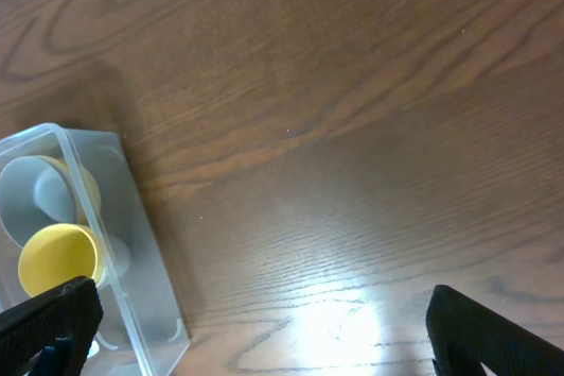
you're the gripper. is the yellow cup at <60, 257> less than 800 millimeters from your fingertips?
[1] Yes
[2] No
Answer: 1
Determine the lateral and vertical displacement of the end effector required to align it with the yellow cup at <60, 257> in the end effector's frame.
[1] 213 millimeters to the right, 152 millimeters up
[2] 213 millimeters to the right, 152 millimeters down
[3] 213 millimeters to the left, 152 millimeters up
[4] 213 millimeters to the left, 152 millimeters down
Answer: 4
